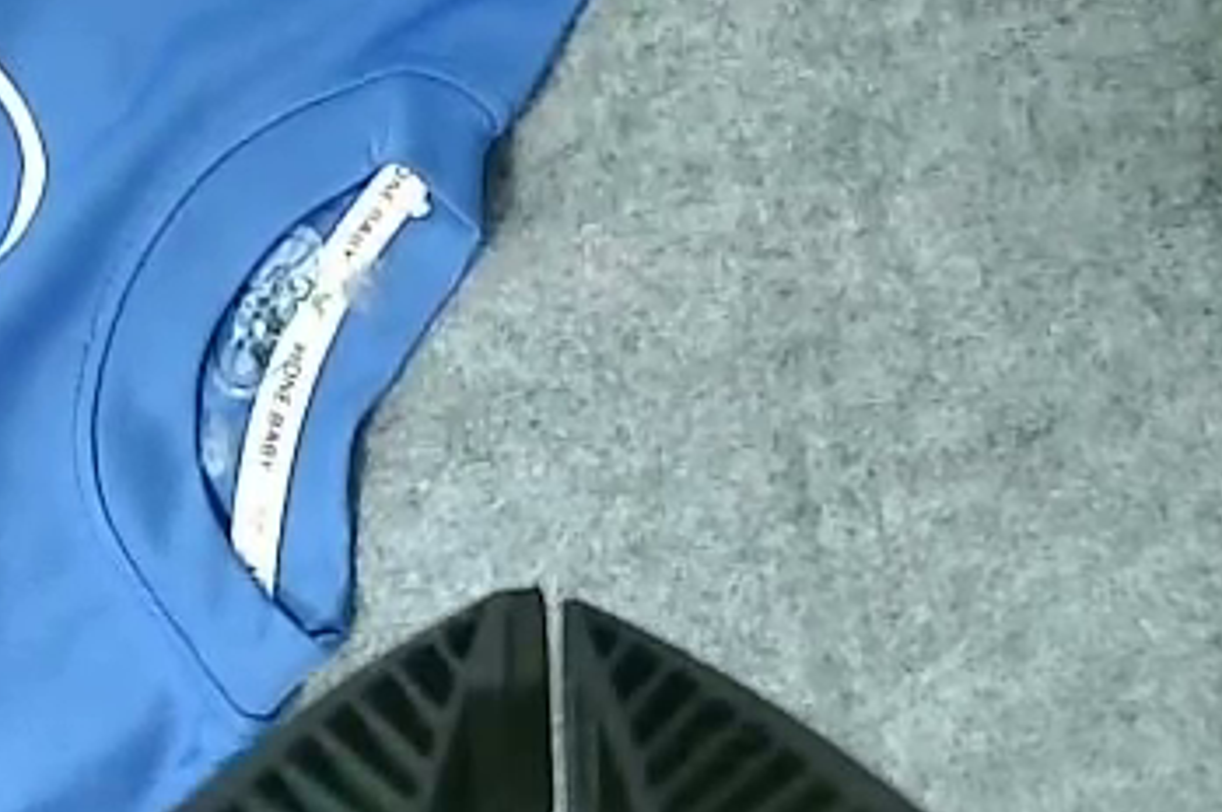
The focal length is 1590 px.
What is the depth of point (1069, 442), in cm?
26.5
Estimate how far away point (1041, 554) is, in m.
0.267
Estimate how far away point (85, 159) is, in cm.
28.0
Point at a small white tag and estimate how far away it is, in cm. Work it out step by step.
Position in the image: (390, 197)
Edge pixels: (239, 555), (396, 166)
Size in the image = √((396 - 239)² + (555 - 166)²) = 419 px
Physical size ≈ 7.3 cm
Depth = focal length × physical size / size in the image = 1590 × 7.3 / 419 = 27.7 cm
